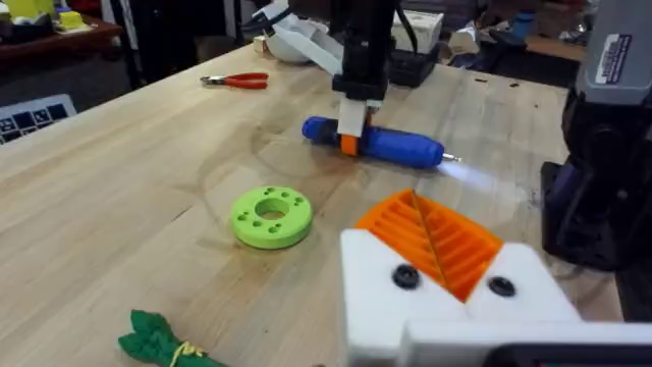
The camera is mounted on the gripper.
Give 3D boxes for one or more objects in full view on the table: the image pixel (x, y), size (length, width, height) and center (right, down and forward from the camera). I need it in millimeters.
- lime green ring: [249, 225]; [84, 81, 22]; [-59, 40, 409] mm

